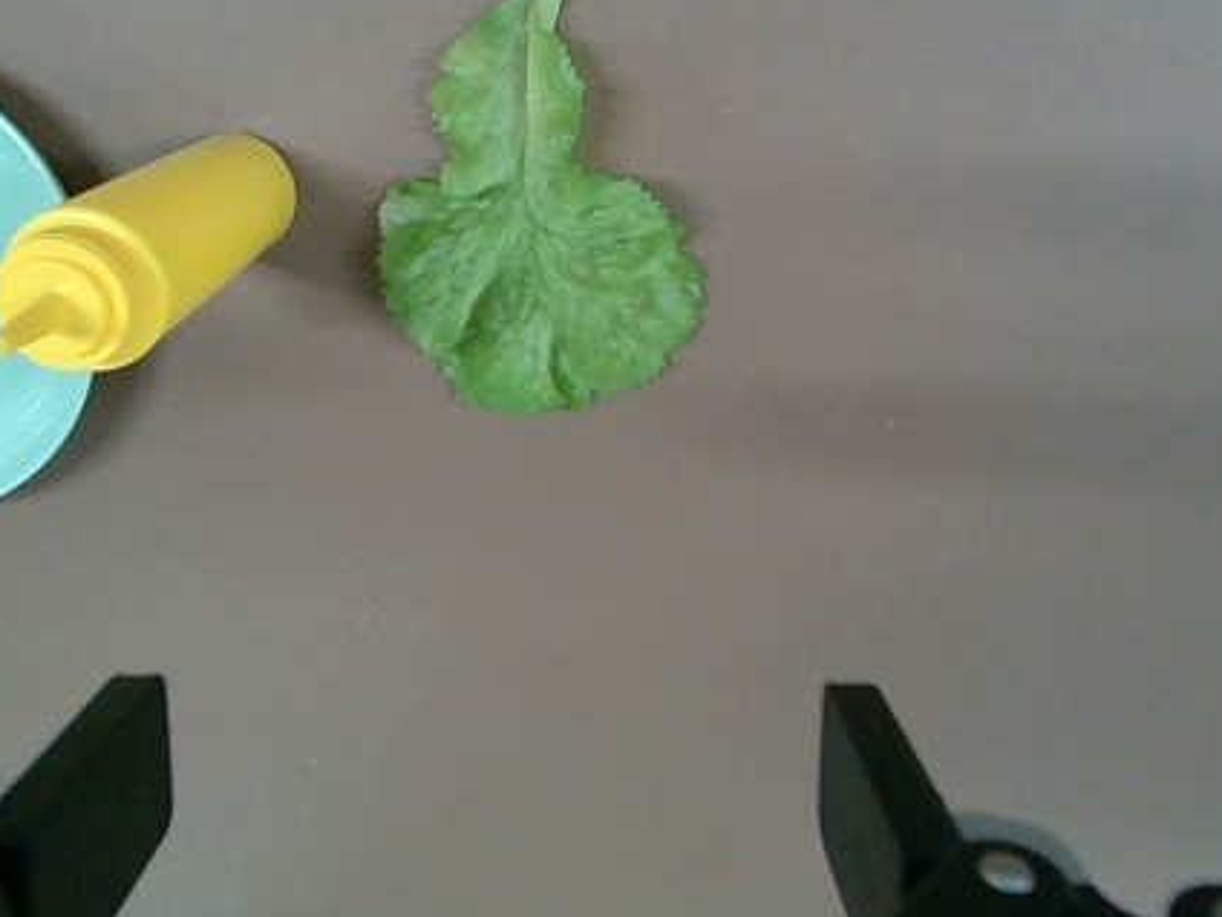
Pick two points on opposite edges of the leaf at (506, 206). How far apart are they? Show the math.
Actual span ≈ 14.3 cm
Edges: (441, 64), (595, 396)
Span in pixels = √((595 − 441)² + (396 − 64)²) = 366 px
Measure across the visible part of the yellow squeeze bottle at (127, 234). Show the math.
Actual span ≈ 4.6 cm
Edges: (103, 185), (172, 325)
Span in pixels = √((172 − 103)² + (325 − 185)²) = 156 px
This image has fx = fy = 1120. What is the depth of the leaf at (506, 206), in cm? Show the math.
Distance = focal length × actual span ÷ span in pixels = 1120 × 14.3 ÷ 366 = 43.8 cm
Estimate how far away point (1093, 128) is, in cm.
41.1
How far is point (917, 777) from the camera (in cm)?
12.4
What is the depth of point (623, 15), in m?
0.41
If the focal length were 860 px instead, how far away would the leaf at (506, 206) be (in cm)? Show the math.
Distance = focal length × actual span ÷ span in pixels = 860 × 14.3 ÷ 366 = 33.6 cm
